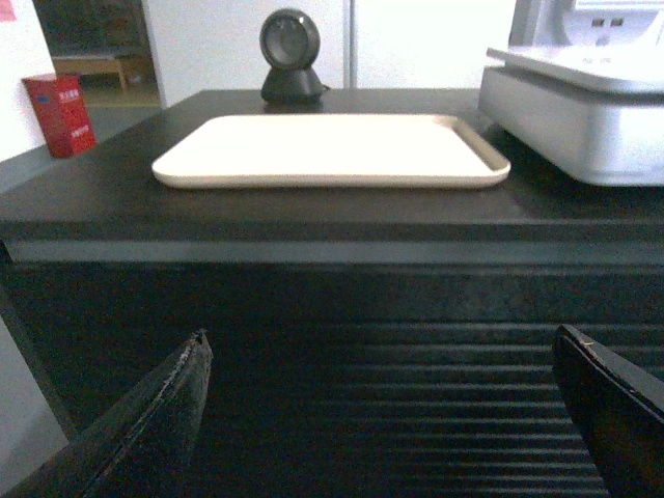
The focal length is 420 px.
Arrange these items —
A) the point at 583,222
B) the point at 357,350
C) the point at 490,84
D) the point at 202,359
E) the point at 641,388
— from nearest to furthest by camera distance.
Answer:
1. the point at 641,388
2. the point at 202,359
3. the point at 583,222
4. the point at 357,350
5. the point at 490,84

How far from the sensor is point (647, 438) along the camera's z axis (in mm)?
72

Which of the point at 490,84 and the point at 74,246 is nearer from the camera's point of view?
the point at 74,246

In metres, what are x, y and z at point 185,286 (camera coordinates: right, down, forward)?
(-0.118, 0.021, 0.312)

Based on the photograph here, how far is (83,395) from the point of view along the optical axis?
36.8 centimetres

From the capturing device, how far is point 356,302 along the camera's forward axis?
314mm

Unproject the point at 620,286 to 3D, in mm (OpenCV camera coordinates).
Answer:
(202, 20, 301)

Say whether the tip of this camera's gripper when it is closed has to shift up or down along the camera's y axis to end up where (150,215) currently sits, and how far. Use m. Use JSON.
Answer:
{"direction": "up", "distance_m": 0.054}

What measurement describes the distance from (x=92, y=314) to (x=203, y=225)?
0.414 feet

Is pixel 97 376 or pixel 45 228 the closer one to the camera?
pixel 45 228

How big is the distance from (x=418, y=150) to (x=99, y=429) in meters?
0.400

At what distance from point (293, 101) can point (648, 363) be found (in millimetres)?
572

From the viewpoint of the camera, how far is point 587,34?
55.5 centimetres

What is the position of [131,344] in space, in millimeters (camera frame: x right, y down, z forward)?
(-173, 71, 340)

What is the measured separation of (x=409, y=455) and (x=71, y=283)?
1.083 ft

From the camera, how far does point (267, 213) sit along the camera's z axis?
0.302 meters

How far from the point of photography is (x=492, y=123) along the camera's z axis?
1.742 feet

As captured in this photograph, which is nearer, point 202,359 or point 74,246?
point 202,359

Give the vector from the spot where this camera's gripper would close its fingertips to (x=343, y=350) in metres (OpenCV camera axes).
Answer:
(-0.008, 0.051, 0.235)

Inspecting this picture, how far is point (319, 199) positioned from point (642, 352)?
0.283 meters

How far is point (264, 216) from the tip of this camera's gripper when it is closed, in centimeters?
21.4

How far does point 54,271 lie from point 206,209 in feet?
0.412

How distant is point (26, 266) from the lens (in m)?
0.313

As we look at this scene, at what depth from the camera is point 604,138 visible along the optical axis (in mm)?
285

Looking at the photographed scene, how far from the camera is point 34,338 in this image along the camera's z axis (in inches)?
13.51

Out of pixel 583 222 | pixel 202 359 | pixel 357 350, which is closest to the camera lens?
pixel 202 359

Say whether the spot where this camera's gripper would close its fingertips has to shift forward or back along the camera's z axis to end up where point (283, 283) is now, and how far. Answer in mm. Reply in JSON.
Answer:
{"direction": "forward", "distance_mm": 205}
